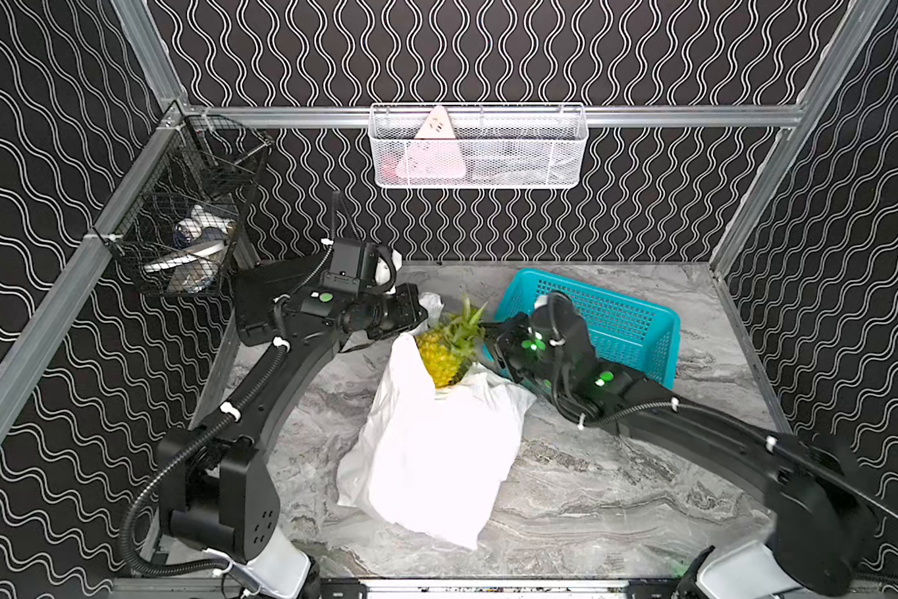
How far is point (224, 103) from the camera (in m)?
0.951
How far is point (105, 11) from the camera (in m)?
0.771
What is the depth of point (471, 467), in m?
0.816
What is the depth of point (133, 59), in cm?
84.4
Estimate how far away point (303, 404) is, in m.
0.985
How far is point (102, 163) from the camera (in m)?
0.758
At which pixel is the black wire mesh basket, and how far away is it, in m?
(178, 229), 0.858 m
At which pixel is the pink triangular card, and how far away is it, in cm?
(434, 151), 91.2 cm
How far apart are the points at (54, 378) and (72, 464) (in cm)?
13.2
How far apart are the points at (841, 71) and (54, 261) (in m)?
1.291
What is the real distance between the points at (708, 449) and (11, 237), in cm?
83.8
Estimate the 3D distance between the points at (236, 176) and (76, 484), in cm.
56.0
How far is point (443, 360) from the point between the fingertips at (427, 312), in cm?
9.2
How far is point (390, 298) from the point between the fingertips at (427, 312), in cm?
12.2
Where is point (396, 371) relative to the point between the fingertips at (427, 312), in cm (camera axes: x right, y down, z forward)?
-4.4, 9.3, -8.1
